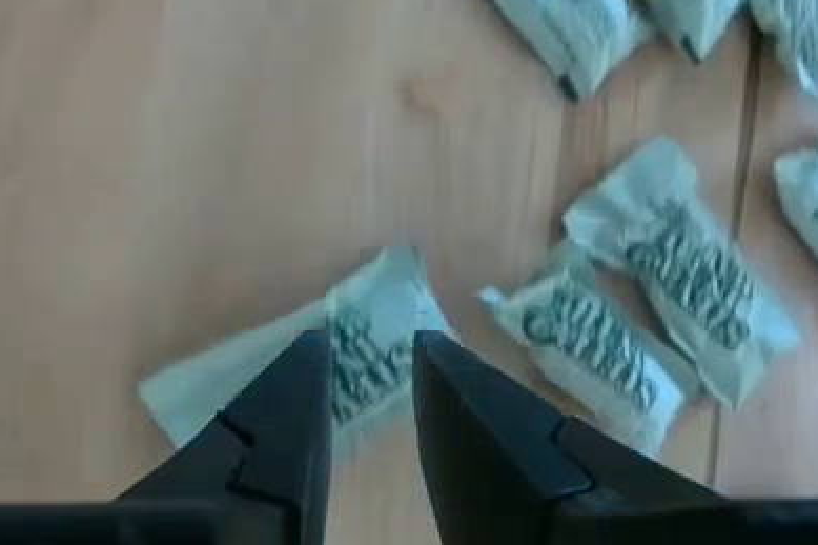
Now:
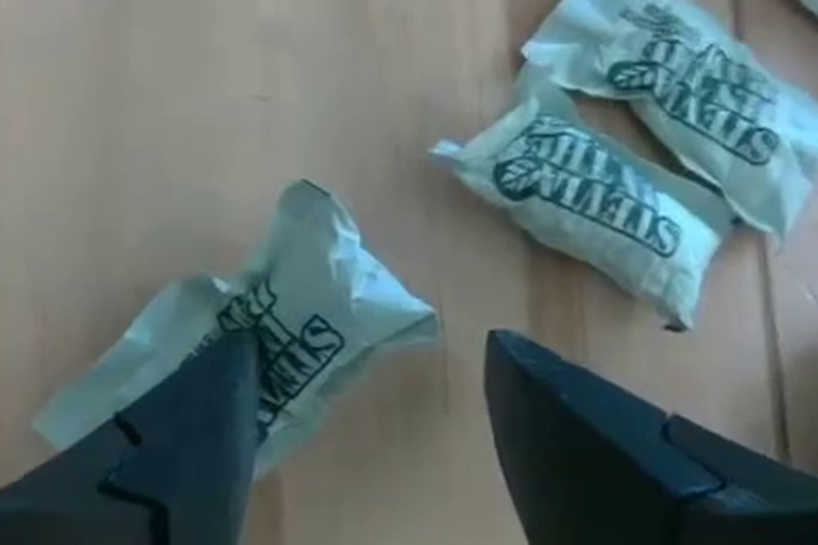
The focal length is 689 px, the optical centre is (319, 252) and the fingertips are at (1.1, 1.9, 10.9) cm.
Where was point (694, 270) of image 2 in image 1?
[661, 425]
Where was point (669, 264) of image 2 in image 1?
[643, 417]
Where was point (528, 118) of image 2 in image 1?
[559, 283]
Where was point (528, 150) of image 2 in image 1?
[553, 305]
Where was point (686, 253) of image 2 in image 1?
[658, 411]
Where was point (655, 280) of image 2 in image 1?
[630, 428]
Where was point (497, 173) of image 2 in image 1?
[526, 320]
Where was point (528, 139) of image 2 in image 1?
[555, 297]
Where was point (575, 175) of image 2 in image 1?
[585, 334]
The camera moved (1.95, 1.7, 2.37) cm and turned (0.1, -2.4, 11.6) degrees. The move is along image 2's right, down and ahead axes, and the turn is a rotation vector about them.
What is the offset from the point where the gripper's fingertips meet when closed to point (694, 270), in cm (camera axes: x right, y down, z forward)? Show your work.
In image 1: (661, 425)
Lens distortion: small
With the camera's turn undone = (661, 425) rotated by (-0.1, 2.4, -11.6) degrees = (727, 353)
Disparity in y = 353 - 270 = 83 px
Pixels from centre = 353 - 252 = 101 px
Depth = (focal length · move down - pixels from centre · move ahead) / disparity = (689 · 1.7 - 101 · 2.37) / 83 = (1171.3 - 239.37) / 83 = 931.93 / 83 = 11.2 cm
Right of the camera = (x - centre x) · depth / focal length = (694 - 319) · 11.2 / 689 = 6.1 cm
Down from the camera = (y - centre y) · depth / focal length = (270 - 252) · 11.2 / 689 = 0.3 cm
Offset = (right, down, depth) - fingertips = (6.1, 0.3, 11.2) - (1.1, 1.9, 10.9) = (5.0, -1.6, 0.3) cm
Between the fingers? no
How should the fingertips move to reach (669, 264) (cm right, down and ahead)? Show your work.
In image 1: (643, 417)
Lens distortion: small
With the camera's turn undone = (643, 417) rotated by (-0.1, 2.4, -11.6) degrees = (706, 349)
Disparity in y = 349 - 264 = 85 px
Pixels from centre = 349 - 252 = 97 px
Depth = (focal length · move down - pixels from centre · move ahead) / disparity = (689 · 1.7 - 97 · 2.37) / 85 = (1171.3 - 229.89) / 85 = 941.41 / 85 = 11.1 cm
Right of the camera = (x - centre x) · depth / focal length = (669 - 319) · 11.1 / 689 = 5.6 cm
Down from the camera = (y - centre y) · depth / focal length = (264 - 252) · 11.1 / 689 = 0.2 cm
Offset = (right, down, depth) - fingertips = (5.6, 0.2, 11.1) - (1.1, 1.9, 10.9) = (4.5, -1.7, 0.2) cm
Between the fingers? maybe
